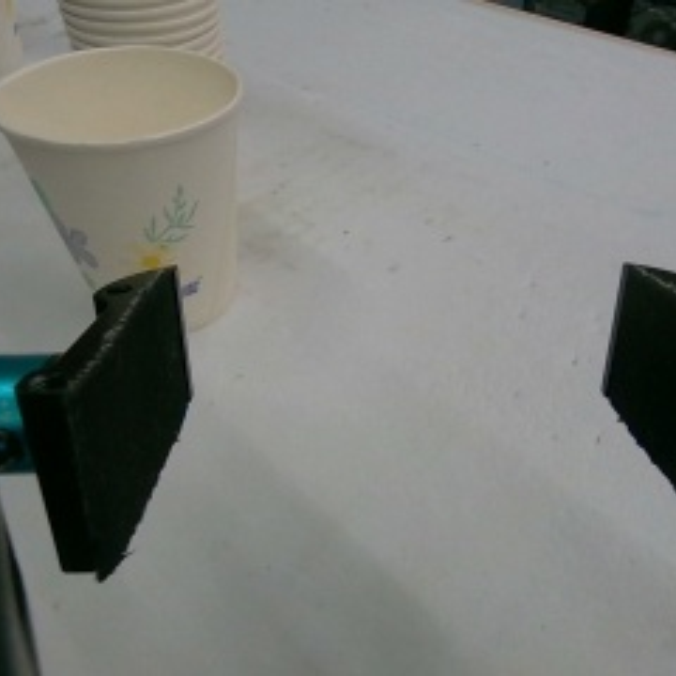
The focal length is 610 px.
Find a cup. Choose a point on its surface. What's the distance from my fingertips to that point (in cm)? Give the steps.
Where the fingertips would meet: pixel (397, 373), depth ≈ 11.2 cm
Cup: pixel (114, 119), depth ≈ 20.8 cm
Ahead = object depth − fingertip depth = 20.8 − 11.2 = 9.6 cm
Right of the fingertips ≈ -8.9 cm
Down from the fingertips ≈ -8.1 cm
Distance = √(ahead² + right² + down²) = √(9.6² + (-8.9)² + (-8.1)²) = 15.4 cm
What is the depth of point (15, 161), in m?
0.308
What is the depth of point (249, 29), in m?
0.445
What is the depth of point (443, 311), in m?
0.233
